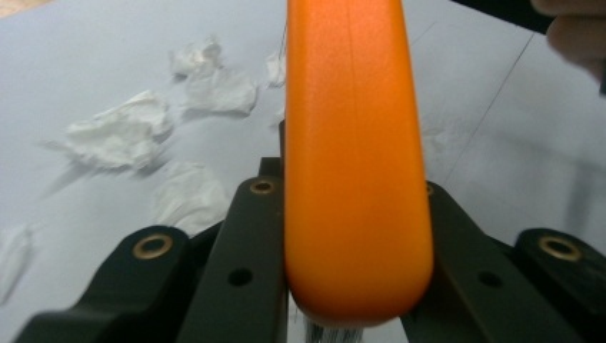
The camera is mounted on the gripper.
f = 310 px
Operator: Depth reading at point (369, 117)?
Robot: approx. 6.6 centimetres
Operator: How far into the scene is point (280, 50), counting from the camera?
Robot: approx. 28.4 centimetres
Operator: What's the camera depth reading for point (222, 235)?
Robot: approx. 6.8 centimetres
Operator: Please tell me the depth of point (573, 122) as seen from the camera.
Robot: approx. 26.0 centimetres
Operator: How far away does point (563, 122) sit from the point where this was shot?
Robot: approx. 25.9 centimetres
Operator: Give the depth of point (19, 90) relative to the camera.
Robot: approx. 22.7 centimetres
